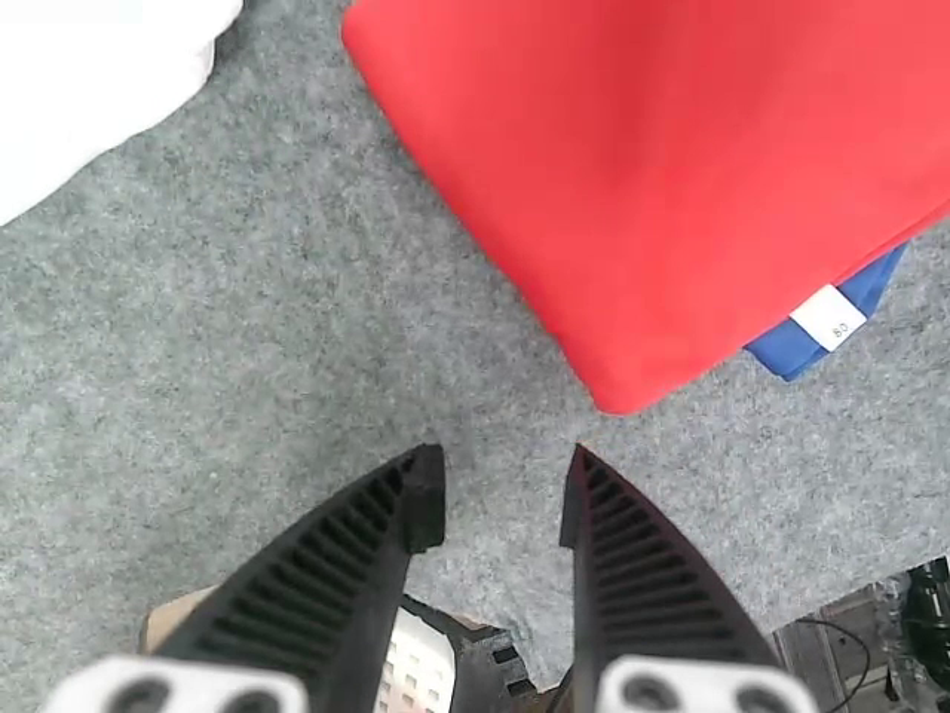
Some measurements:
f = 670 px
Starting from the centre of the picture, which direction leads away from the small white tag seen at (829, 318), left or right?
left
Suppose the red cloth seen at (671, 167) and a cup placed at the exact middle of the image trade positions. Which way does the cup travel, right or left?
right
